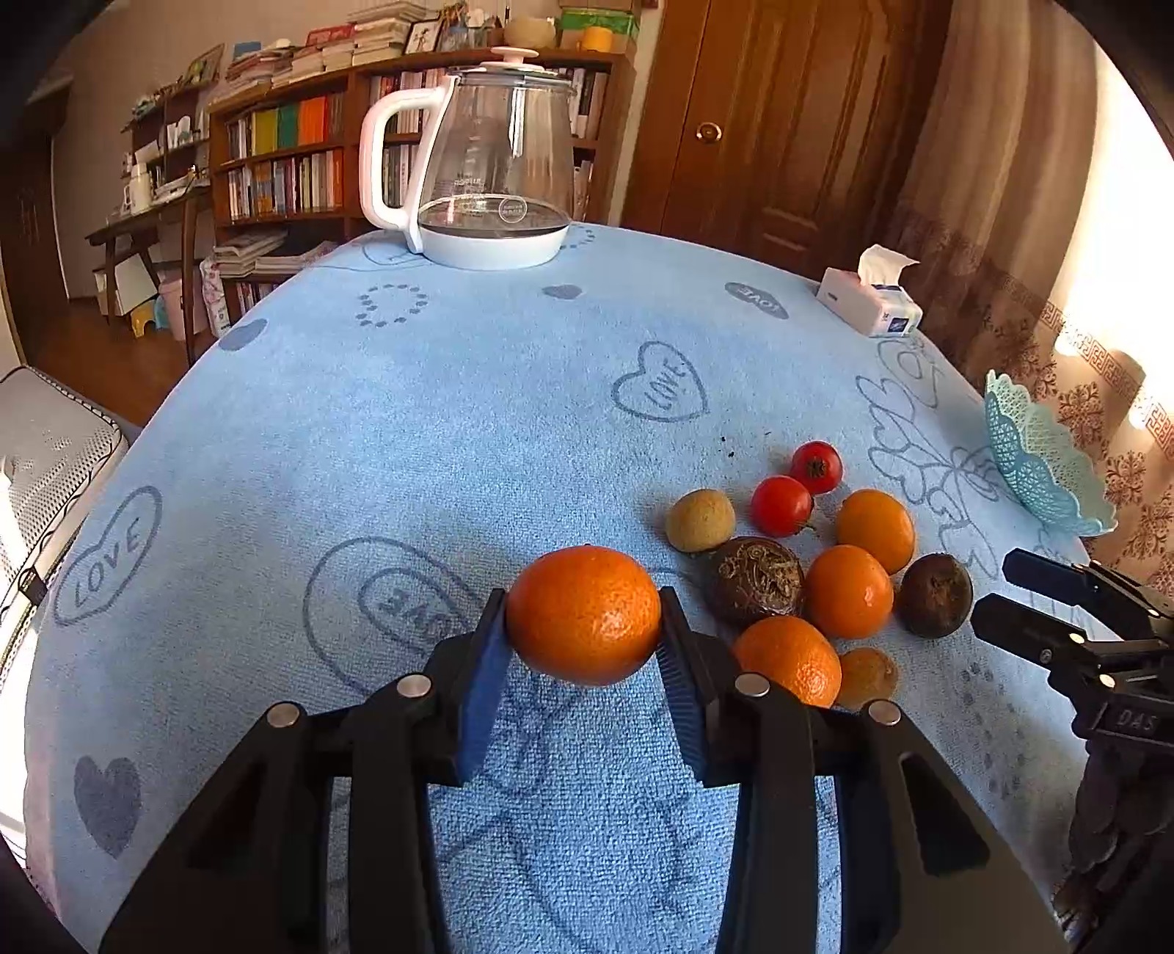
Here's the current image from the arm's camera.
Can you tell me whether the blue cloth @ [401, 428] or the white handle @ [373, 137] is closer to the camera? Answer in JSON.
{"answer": "blue cloth"}

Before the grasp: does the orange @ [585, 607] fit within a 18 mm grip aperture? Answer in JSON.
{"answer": false}

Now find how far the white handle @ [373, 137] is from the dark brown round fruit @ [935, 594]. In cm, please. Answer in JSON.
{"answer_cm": 48.0}

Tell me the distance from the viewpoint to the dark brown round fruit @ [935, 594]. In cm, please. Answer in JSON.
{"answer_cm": 15.8}

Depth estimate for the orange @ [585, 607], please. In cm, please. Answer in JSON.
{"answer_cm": 9.7}

